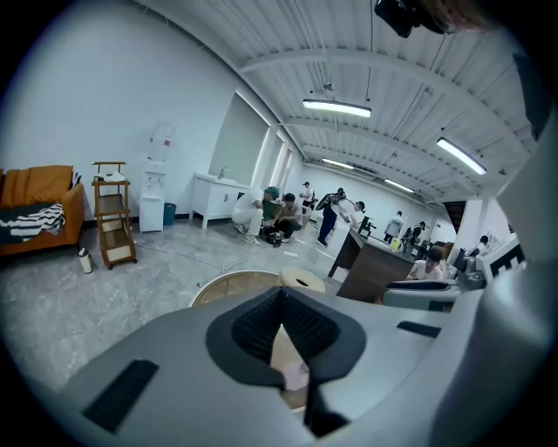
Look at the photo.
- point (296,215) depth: 2414 mm
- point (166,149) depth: 1114 mm
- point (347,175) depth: 4356 mm
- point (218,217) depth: 2033 mm
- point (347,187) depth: 4434 mm
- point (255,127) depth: 2600 mm
